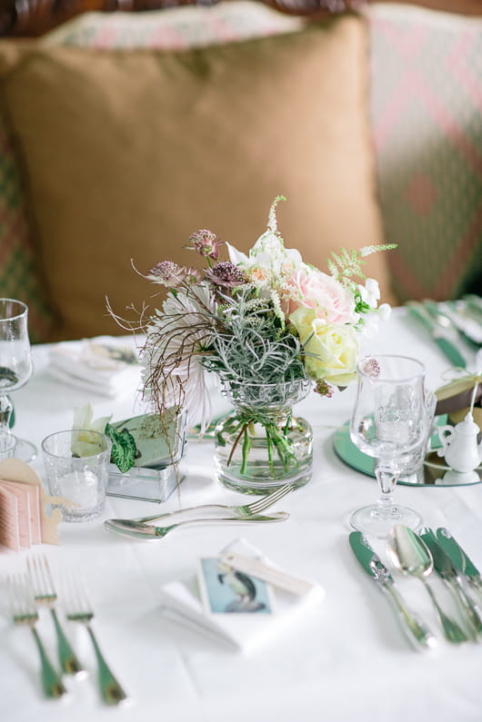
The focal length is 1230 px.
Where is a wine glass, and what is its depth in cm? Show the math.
Position in the image: (387, 433)
Opposite edges: (382, 537), (393, 357)
Size in pixels = √((393 − 382)² + (537 − 357)²) = 180 px
Real size ≈ 16.1 cm
Depth = focal length × real size ÷ size in pixels = 1230 × 16.1 ÷ 180 = 110.0 cm
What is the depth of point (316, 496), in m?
1.176
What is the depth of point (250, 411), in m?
1.167
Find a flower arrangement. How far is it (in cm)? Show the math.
Position in the image: (257, 346)
Opposite edges: (219, 479), (285, 199)
Size in pixels = √((285 − 219)² + (479 − 199)²) = 288 px
Real size ≈ 26.6 cm
Depth = focal length × real size ÷ size in pixels = 1230 × 26.6 ÷ 288 = 113.6 cm
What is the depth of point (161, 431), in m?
1.185
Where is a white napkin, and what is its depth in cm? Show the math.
Position in the image: (235, 624)
Opposite edges: (163, 608), (316, 606)
Size in pixels = √((316 − 163)² + (608 − 606)²) = 153 px
Real size ≈ 12.2 cm
Depth = focal length × real size ÷ size in pixels = 1230 × 12.2 ÷ 153 = 98.1 cm
